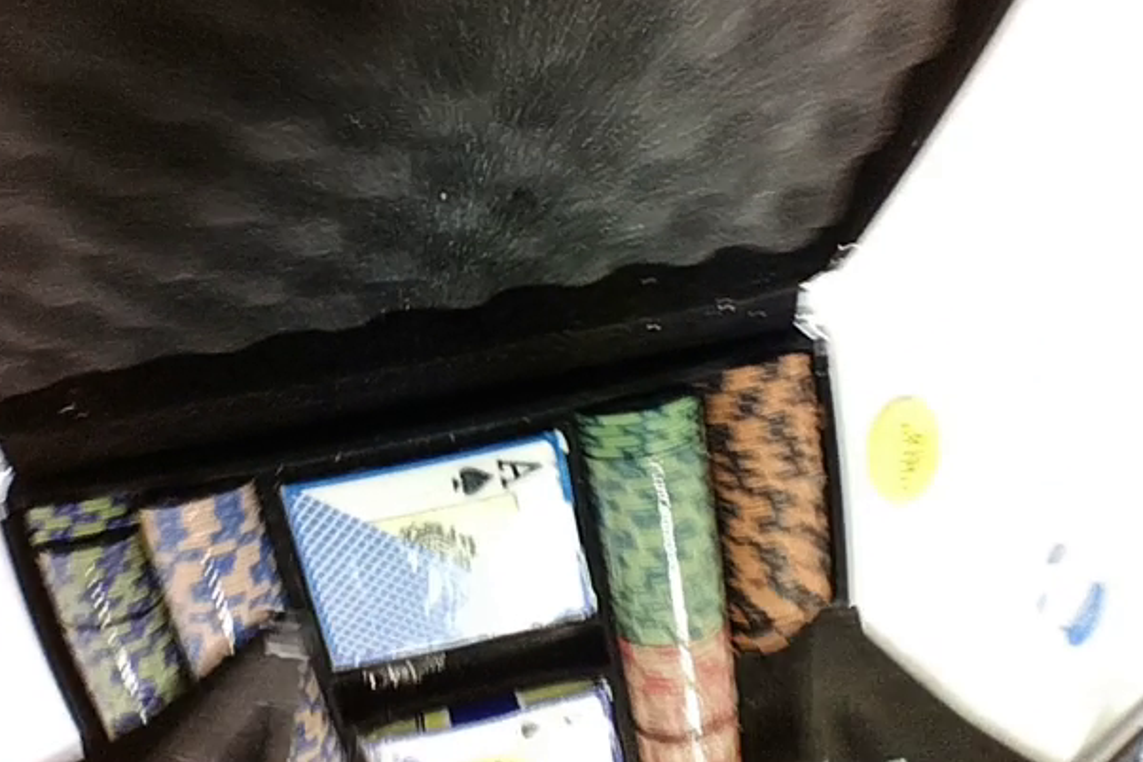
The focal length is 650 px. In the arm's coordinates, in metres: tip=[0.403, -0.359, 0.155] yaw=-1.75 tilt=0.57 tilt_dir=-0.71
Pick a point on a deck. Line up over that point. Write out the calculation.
Deck: pixel (436, 543)
Going straight down, the gripper lands at: (456, 507)
Gap right in the picture ~ -0.006 m
Gap up in the picture ~ -0.011 m
Picture right, in the arm's axes = (cos(yaw), sin(yaw)) = (cos(-1.75), sin(-1.75)) = (-0.178, -0.984)
Picture up, in the arm's axes = (-sin(yaw), cos(yaw)) = (0.984, -0.178)
Move = gap right * picture right + gap up * picture up = -0.006 * (-0.178, -0.984) + (-0.011) * (0.984, -0.178) = (-0.010, 0.008) m
Target = tip + move = (0.403, -0.359) + (-0.010, 0.008) = (0.393, -0.351) m
Distance to move = sqrt((-0.010)**2 + 0.008**2) = 0.013 m
Lined up before the move (within 0.02 m)? 0.013 < 0.02, so yes
